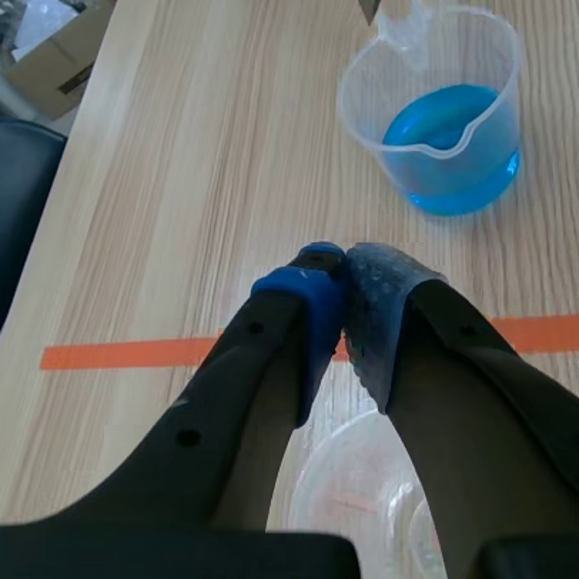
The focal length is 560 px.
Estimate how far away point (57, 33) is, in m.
1.980
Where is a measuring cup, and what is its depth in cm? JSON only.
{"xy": [427, 97], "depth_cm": 34.4}
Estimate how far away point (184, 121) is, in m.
0.506
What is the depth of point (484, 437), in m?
0.079
